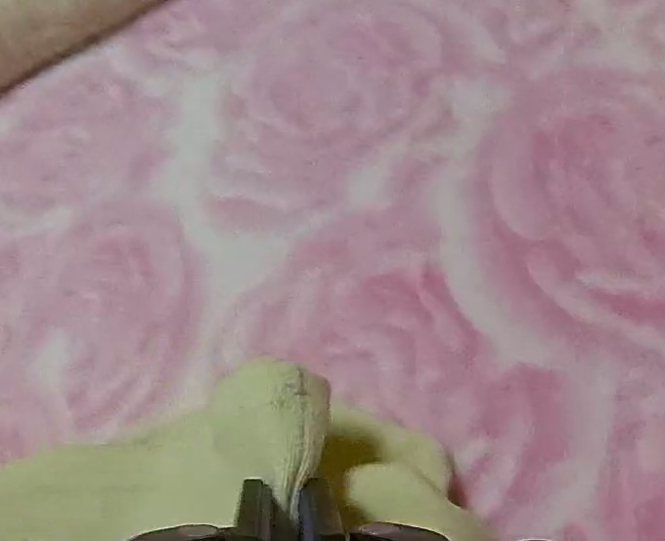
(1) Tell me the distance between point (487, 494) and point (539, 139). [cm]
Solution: 13
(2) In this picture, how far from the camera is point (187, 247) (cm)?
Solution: 30
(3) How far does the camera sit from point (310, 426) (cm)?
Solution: 14
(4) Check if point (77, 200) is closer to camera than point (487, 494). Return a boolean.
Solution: False
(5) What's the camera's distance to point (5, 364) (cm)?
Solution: 32
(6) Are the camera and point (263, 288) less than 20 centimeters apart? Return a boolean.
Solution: False
